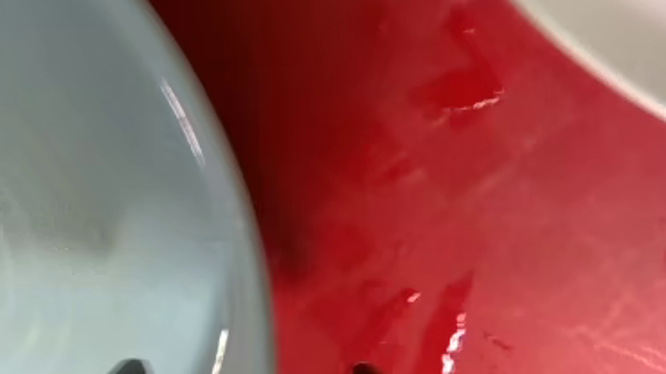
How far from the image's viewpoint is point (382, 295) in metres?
0.116

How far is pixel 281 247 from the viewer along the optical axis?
0.115 m

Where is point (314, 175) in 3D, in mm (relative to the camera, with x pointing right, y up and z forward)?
(-4, 2, 109)

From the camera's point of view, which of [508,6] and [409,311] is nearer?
[508,6]

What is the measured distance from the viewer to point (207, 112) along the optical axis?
0.104 meters

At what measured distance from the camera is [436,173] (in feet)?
0.350

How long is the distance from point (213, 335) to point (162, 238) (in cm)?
2.2

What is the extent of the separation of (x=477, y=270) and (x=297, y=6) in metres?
0.058

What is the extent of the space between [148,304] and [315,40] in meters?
0.060

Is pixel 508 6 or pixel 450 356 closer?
pixel 508 6

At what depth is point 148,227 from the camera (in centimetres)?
10.6

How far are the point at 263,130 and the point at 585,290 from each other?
0.210 ft

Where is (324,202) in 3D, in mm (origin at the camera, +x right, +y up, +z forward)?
(-2, -3, 111)

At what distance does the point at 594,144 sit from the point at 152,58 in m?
0.075

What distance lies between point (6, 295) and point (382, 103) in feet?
0.279

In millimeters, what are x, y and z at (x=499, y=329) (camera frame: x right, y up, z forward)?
(31, -27, 116)

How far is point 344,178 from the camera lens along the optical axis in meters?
0.109

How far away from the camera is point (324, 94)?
0.104m

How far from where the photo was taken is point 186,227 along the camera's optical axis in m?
0.106

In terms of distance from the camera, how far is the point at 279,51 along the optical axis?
10.2 centimetres

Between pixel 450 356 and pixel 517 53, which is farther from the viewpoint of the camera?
pixel 450 356
